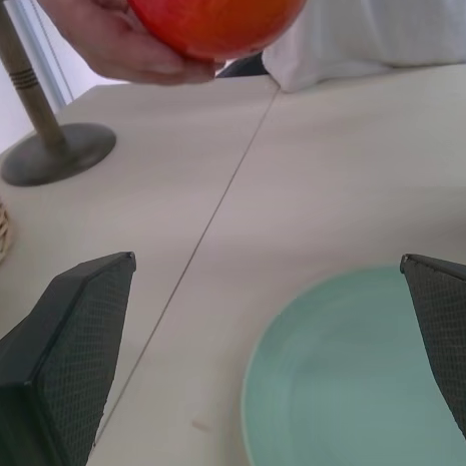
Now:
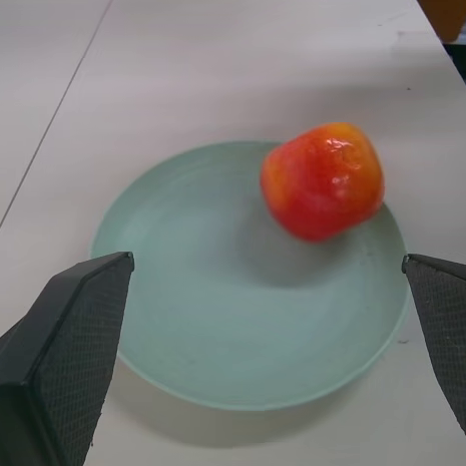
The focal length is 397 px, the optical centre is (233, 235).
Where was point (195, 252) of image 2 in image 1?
[336, 377]
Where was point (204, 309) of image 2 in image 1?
[345, 450]
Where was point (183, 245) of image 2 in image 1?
[323, 367]
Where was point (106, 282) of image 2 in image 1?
on the gripper
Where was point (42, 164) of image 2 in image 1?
[188, 262]
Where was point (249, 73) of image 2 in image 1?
[394, 183]
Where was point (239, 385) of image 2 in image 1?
out of view
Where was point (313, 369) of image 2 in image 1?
out of view
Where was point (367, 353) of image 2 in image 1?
out of view
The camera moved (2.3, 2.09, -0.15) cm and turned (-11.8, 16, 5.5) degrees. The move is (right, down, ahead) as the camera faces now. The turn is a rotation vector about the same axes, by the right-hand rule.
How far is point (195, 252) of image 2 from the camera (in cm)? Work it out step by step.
Same point in image 1: (336, 377)
Lens distortion: small
Corrected for the turn = (336, 377) rotated by (11.8, -16, -5.5) degrees = (229, 282)
Shift in x = 229 - 195 = 34 px
Pixels from centre = 229 - 233 = -4 px
Depth = (focal length × move right - pixels from centre × move ahead) / shift = (397 × 2.3 - (-4) × (-0.15)) / 34 = (913.1 - 0.6) / 34 = 912.5 / 34 = 26.8 cm
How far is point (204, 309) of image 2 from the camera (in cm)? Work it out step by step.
Same point in image 1: (345, 450)
Lens distortion: small
Corrected for the turn = (345, 450) rotated by (11.8, -16, -5.5) degrees = (241, 342)
Shift in x = 241 - 204 = 37 px
Pixels from centre = 241 - 233 = 8 px
Depth = (focal length × move right - pixels from centre × move ahead) / shift = (397 × 2.3 - 8 × (-0.15)) / 37 = (913.1 - (-1.2)) / 37 = 914.3 / 37 = 24.7 cm
